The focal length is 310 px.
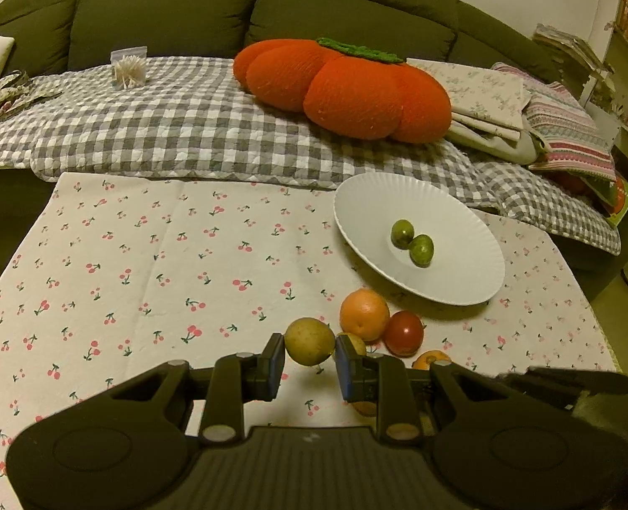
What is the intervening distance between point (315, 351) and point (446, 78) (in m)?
0.730

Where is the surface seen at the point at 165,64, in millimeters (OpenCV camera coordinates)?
(-347, -455, 578)

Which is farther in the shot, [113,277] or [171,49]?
[171,49]

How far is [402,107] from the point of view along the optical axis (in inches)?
14.85

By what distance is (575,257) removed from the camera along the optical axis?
57.9cm

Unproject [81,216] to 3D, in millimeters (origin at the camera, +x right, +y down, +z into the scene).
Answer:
(-270, -48, 289)

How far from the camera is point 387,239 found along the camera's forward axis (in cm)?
35.5

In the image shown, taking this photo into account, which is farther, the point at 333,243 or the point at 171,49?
the point at 171,49

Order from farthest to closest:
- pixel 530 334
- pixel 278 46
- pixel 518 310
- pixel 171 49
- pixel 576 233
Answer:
pixel 171 49 > pixel 576 233 > pixel 278 46 > pixel 518 310 > pixel 530 334

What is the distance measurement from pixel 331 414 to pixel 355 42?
86.8 cm

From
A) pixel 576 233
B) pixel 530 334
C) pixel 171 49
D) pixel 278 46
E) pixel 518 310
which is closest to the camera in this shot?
pixel 530 334

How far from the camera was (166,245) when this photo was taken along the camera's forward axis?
0.288m

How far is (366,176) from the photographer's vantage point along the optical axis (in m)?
0.382

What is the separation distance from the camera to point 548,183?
1.862 feet

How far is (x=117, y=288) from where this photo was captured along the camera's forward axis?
0.240 meters

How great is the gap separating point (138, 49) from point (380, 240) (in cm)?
52.7

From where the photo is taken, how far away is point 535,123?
1.815 ft

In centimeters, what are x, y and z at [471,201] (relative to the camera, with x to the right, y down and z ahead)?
(24.1, -8.4, 43.3)

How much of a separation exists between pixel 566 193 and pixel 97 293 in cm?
91.9

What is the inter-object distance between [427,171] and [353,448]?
0.448 meters

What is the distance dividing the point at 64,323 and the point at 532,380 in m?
0.368

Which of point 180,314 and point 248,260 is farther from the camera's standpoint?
point 248,260

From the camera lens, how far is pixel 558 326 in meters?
0.318
